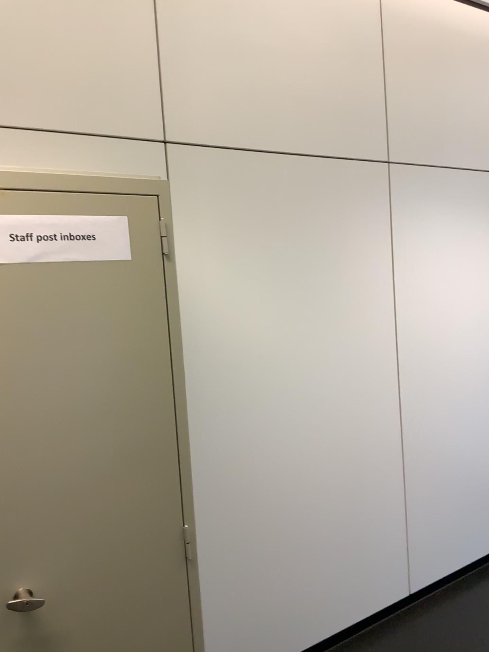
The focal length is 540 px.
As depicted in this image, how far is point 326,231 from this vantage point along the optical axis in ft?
7.65

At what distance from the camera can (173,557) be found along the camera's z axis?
1418 millimetres

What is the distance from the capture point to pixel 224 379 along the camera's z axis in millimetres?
2068

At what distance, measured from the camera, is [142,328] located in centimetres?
136

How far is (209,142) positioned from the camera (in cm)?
202

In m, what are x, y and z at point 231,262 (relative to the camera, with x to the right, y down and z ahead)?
(-0.04, -0.22, 2.08)

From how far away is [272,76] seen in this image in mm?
2162

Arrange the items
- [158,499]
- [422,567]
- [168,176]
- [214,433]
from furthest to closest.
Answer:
[422,567]
[214,433]
[168,176]
[158,499]

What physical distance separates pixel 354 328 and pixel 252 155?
88 cm

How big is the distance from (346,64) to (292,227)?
2.59ft

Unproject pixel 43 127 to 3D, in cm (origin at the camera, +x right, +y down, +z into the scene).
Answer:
(-63, -60, 169)

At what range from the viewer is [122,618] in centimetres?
133

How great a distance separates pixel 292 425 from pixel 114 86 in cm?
144

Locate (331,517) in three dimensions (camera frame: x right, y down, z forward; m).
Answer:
(0.38, 0.87, 2.37)

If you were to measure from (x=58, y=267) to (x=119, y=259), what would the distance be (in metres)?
0.15

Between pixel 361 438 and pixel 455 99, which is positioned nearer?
pixel 361 438

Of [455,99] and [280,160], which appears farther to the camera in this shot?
[455,99]

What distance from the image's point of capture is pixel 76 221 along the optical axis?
126cm

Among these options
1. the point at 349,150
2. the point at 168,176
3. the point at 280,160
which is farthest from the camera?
the point at 349,150

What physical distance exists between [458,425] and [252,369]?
1327mm

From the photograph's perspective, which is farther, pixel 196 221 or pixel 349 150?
pixel 349 150

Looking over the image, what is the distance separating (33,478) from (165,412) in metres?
0.35

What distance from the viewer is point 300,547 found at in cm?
228
